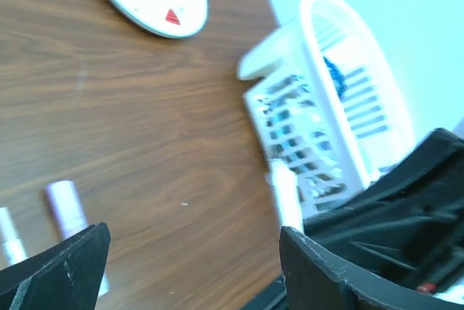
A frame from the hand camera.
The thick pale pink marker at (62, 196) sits 218 mm from the gripper's fingertips.
